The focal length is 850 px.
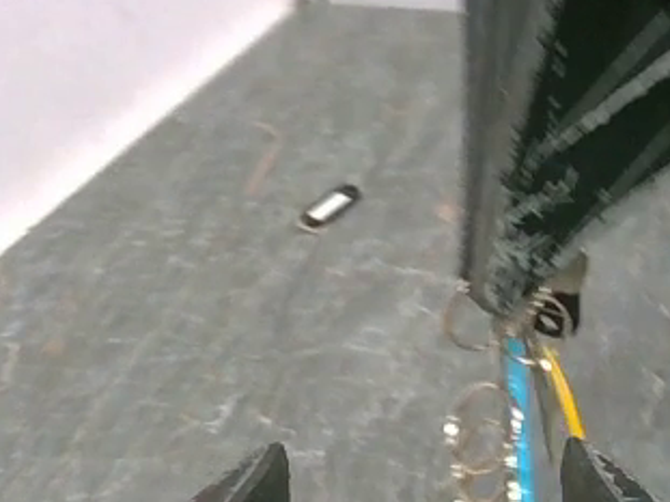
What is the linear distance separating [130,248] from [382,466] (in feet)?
1.008

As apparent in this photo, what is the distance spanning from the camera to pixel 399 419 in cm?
44.9

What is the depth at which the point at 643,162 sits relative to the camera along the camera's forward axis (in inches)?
6.92

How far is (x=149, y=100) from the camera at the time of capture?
32.37 inches

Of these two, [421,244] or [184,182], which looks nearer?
[421,244]

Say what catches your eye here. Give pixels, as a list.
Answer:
- yellow-orange key [567, 399]

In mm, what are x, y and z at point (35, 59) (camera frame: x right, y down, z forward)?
(-240, -152, 741)

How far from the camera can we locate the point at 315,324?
1.732 ft

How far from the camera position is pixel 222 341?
0.541m

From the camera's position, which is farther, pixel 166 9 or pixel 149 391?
pixel 166 9

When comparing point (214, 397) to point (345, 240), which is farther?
point (345, 240)

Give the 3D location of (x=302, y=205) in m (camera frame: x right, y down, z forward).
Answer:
(-0.022, -0.031, 0.634)

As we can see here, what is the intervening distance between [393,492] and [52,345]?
0.285 meters

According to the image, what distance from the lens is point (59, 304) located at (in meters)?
0.626

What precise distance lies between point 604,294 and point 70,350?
350 mm

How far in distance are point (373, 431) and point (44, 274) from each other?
32.9 cm

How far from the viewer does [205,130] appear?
30.13 inches

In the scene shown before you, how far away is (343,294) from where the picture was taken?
21.36 inches
